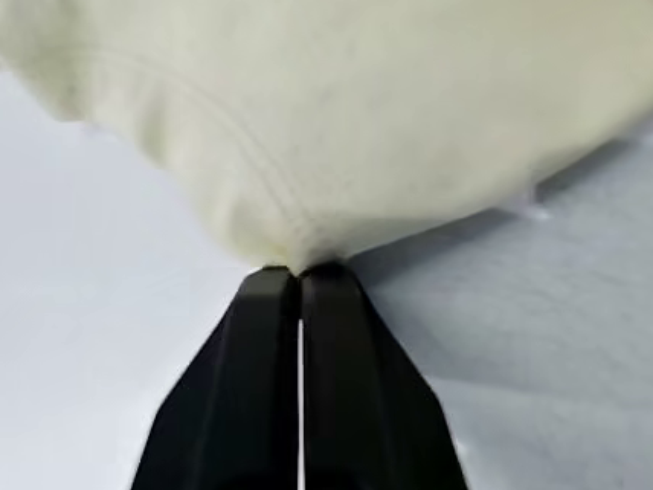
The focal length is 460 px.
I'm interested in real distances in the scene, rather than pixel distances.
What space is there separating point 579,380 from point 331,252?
4.8 cm

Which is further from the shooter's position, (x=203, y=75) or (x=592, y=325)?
(x=203, y=75)

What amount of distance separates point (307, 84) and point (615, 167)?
0.052m

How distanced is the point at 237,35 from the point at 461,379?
80 mm

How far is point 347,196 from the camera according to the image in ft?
0.274

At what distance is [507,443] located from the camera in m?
0.084

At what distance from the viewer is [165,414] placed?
0.201 feet

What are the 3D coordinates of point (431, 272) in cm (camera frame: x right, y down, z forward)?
(1.9, 0.5, 8.5)

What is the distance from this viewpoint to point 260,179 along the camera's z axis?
9.2 cm

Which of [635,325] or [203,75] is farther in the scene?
[203,75]

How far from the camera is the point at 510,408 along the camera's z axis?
0.083 meters

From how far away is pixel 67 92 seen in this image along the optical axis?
5.21 inches

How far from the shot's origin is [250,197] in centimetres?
9.4

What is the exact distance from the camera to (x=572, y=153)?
0.228ft

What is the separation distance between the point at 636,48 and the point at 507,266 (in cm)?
3.7

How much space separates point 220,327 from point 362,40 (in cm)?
5.3

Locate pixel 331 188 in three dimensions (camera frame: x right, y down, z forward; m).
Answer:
(0.001, -0.010, 0.084)

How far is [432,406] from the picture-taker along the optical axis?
6.1 centimetres

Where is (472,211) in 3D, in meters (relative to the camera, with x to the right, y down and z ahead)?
(0.025, -0.006, 0.078)

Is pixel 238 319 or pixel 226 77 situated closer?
pixel 238 319
